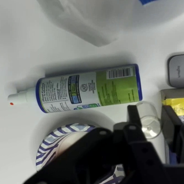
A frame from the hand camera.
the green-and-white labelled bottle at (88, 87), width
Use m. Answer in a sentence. In reality, the green-and-white labelled bottle at (88, 87) is 0.047 meters wide.
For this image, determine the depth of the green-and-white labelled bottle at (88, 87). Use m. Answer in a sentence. From where the picture was taken, the green-and-white labelled bottle at (88, 87) is about 0.255 meters away.
